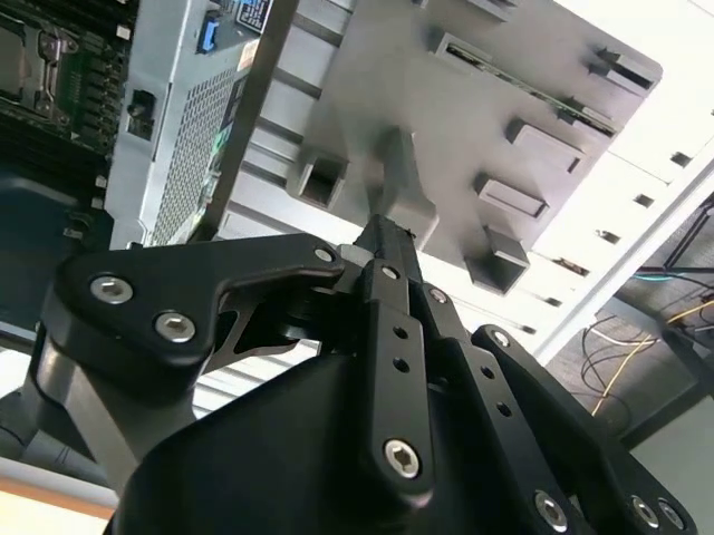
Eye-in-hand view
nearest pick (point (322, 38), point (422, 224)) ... point (422, 224)
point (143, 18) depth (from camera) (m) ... 0.160
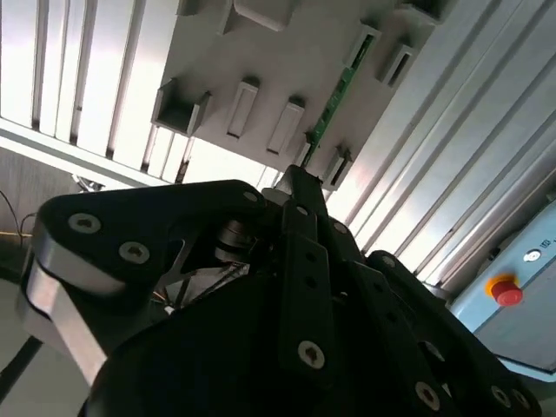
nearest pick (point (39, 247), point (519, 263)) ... point (39, 247)
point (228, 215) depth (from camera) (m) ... 0.107
